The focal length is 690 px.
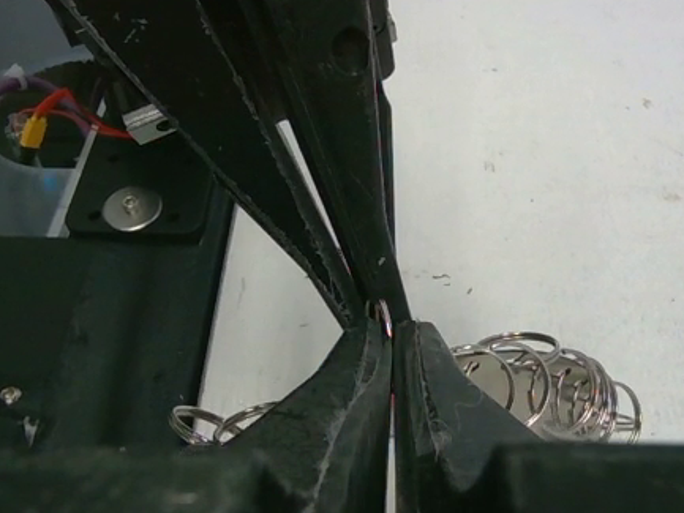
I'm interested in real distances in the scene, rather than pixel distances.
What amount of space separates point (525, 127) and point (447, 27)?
107 mm

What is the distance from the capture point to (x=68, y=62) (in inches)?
17.70

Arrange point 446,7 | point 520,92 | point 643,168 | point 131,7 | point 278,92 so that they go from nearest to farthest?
point 131,7
point 278,92
point 643,168
point 520,92
point 446,7

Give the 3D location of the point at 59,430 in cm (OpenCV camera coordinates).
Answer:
(-11.9, 7.4, 30.2)

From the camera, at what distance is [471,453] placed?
0.077 metres

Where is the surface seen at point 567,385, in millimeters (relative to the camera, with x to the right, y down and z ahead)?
(60, 34, 177)

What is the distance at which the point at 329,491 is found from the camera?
0.067 meters

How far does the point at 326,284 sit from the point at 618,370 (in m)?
0.207

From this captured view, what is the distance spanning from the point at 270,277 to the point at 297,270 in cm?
1.4

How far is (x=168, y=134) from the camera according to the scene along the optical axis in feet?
1.299

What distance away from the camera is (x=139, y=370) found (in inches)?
12.52

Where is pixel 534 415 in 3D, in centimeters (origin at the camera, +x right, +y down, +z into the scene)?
(4.9, 4.1, 17.1)

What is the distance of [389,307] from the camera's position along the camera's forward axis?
16.2 cm

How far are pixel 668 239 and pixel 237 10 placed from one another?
29.7 cm

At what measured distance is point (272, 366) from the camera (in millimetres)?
319

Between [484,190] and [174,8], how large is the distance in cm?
27.9

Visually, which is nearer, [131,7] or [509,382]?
[131,7]

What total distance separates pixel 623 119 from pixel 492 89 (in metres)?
0.084

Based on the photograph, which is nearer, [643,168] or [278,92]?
[278,92]

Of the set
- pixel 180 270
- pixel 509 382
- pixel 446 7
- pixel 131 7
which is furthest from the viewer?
pixel 446 7

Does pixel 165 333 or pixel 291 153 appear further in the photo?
pixel 165 333

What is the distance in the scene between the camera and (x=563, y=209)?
1.209 ft

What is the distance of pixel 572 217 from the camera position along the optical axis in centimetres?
36.5
